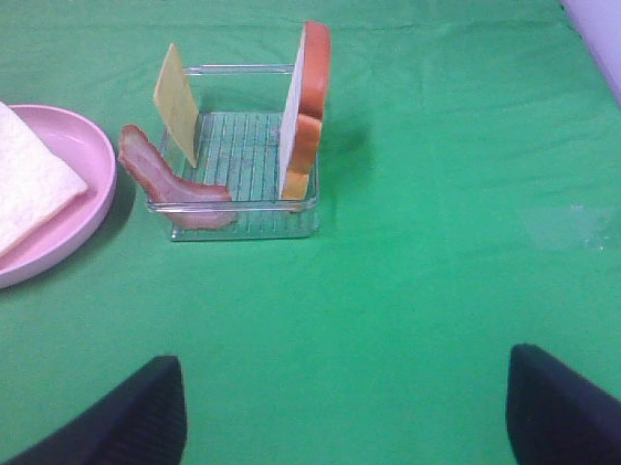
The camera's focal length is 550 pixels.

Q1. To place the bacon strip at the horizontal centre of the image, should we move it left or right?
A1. Right

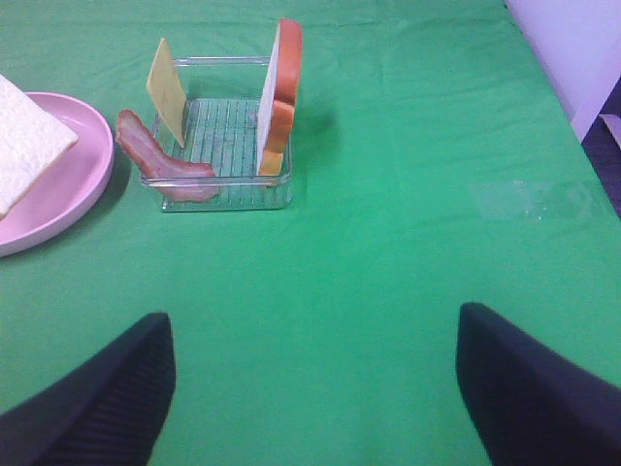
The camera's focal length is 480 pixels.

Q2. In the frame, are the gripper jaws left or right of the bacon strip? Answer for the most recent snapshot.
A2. Right

